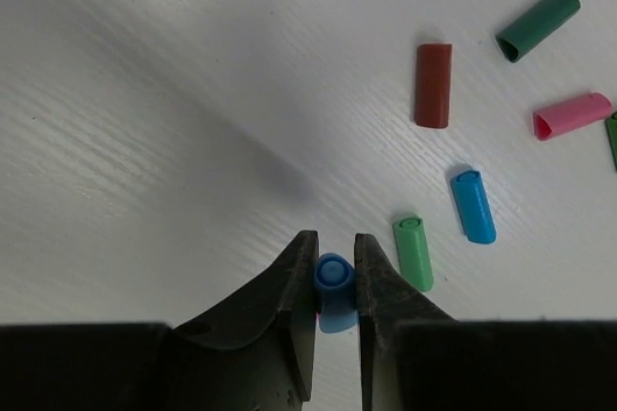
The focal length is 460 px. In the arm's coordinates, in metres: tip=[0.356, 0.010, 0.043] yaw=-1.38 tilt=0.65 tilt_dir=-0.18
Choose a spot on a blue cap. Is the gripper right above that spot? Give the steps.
Blue cap: at (334, 281)
Spot straight below the gripper: (319, 211)
Error right in the image ≈ -0.008 m (measured parallel to the ground, though from here the point appears right of the landing spot)
Error up in the image ≈ 0.002 m
Image right, in the arm's axes = (cos(yaw), sin(yaw)) = (cos(-1.38), sin(-1.38)) = (0.190, -0.982)
Image up, in the arm's axes = (-sin(yaw), cos(yaw)) = (0.982, 0.190)
Move = error right × image right + error up × image up = -0.008 × (0.190, -0.982) + 0.002 × (0.982, 0.190) = (0.000, 0.008) m
Target = tip + move = (0.356, 0.010) + (0.000, 0.008) = (0.356, 0.018) m
Length of the move = √(0.000² + 0.008²) = 0.008 m
Lined up (within 0.02 m)? 0.008 < 0.02, so yes
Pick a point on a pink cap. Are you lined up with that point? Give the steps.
Pink cap: at (582, 110)
Spot straight below the gripper: (319, 211)
Error right in the image ≈ 0.110 m
Error up in the image ≈ 0.036 m
Image right, in the arm's axes = (cos(yaw), sin(yaw)) = (cos(-1.38), sin(-1.38)) = (0.190, -0.982)
Image up, in the arm's axes = (-sin(yaw), cos(yaw)) = (0.982, 0.190)
Move = error right × image right + error up × image up = 0.110 × (0.190, -0.982) + 0.036 × (0.982, 0.190) = (0.056, -0.101) m
Target = tip + move = (0.356, 0.010) + (0.056, -0.101) = (0.412, -0.091) m
Length of the move = √(0.056² + (-0.101)²) = 0.115 m
Lined up (within 0.02 m)? 0.115 ≥ 0.02, so no
